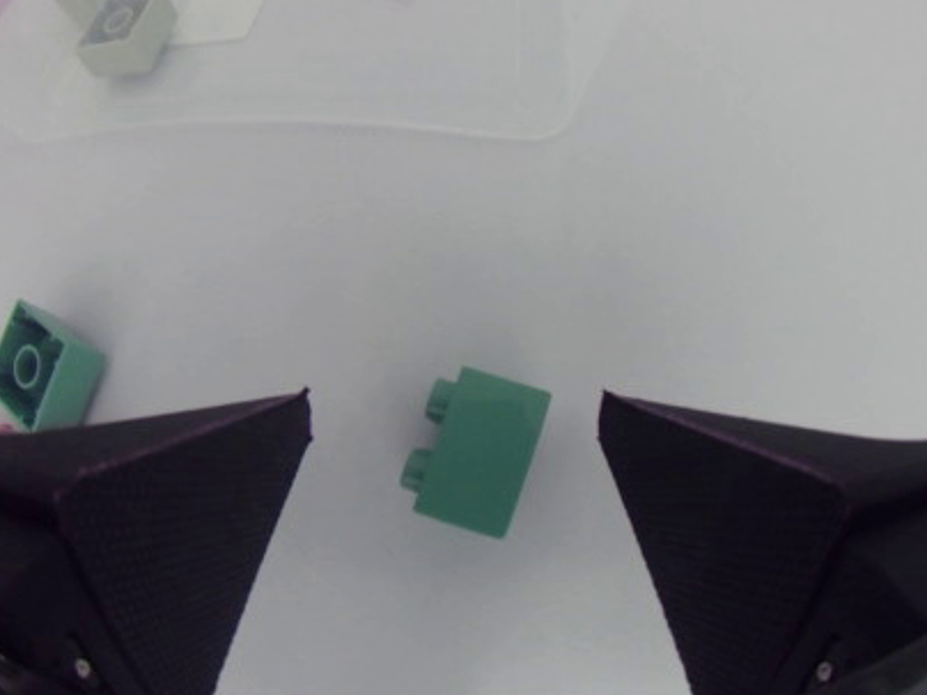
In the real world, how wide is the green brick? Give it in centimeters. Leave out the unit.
2.0
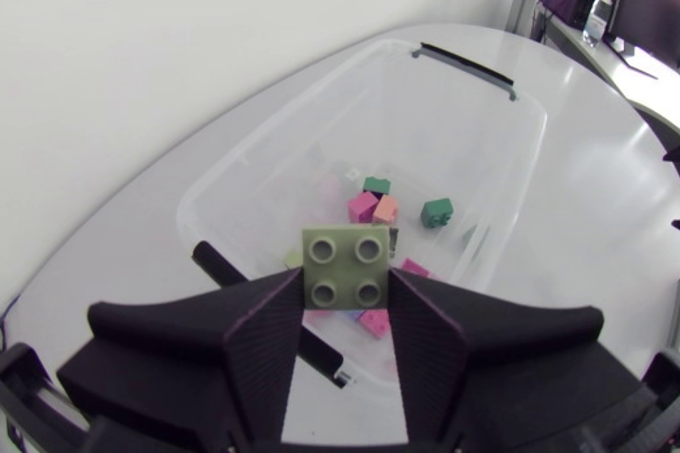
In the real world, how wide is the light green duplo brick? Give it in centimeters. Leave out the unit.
3.1
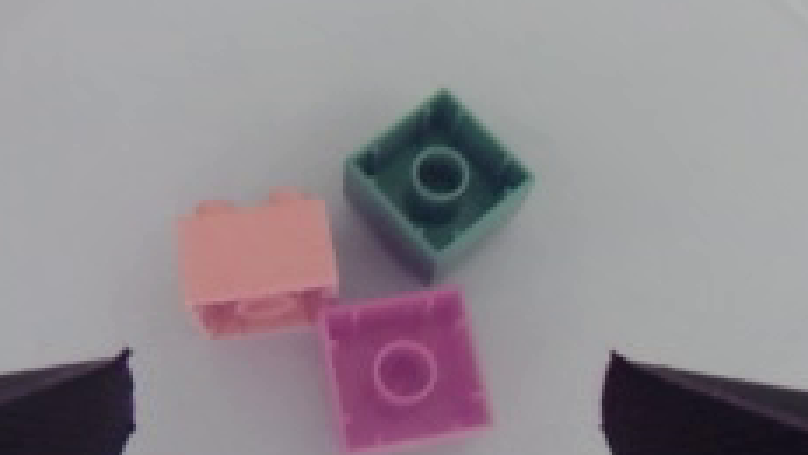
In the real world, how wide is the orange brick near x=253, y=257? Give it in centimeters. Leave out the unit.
3.2
